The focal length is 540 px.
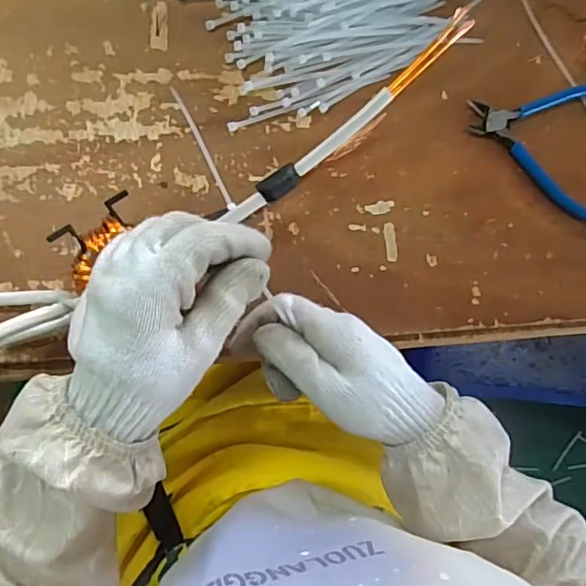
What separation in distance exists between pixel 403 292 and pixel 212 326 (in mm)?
220

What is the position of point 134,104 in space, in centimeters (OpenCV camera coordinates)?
(-12.9, -15.4, 43.7)

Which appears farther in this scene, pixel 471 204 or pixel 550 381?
pixel 550 381

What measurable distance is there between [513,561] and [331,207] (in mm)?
292

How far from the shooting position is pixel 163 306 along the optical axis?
10.33 inches

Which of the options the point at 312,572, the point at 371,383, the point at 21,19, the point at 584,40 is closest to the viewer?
the point at 312,572

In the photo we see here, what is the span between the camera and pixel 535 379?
120.4 cm

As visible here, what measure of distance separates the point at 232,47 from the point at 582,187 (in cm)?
33.2

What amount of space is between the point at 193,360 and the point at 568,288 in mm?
353

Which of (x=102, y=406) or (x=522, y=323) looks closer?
(x=102, y=406)

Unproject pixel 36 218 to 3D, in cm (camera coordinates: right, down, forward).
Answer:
(-20.1, -5.8, 42.0)

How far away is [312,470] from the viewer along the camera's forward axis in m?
0.48

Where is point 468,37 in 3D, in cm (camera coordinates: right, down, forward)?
(15.7, -22.9, 48.4)

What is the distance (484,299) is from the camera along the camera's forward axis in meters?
0.46

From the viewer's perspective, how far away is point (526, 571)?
36.4cm

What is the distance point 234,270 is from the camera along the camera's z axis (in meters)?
0.28

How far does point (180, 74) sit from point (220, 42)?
4.3 centimetres

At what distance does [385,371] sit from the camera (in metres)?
0.33

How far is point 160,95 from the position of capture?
1.447ft

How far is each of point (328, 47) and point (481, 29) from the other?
0.15 m

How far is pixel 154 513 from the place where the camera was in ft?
1.51

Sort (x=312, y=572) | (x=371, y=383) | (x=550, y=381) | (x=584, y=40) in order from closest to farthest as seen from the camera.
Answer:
1. (x=312, y=572)
2. (x=371, y=383)
3. (x=584, y=40)
4. (x=550, y=381)

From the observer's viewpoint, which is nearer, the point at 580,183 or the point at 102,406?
the point at 102,406
